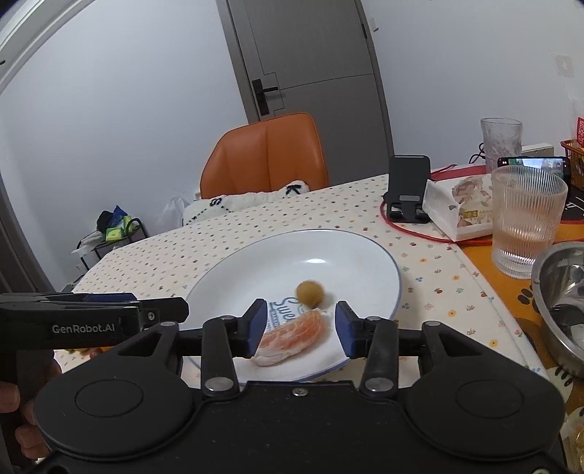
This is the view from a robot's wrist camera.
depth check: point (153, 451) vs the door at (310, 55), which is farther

The door at (310, 55).

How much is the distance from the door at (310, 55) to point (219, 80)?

0.59 m.

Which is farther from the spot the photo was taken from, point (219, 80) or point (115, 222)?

Point (115, 222).

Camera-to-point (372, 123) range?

1.63 m.

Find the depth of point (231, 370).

0.06 m.

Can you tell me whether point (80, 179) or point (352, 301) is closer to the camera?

Point (352, 301).

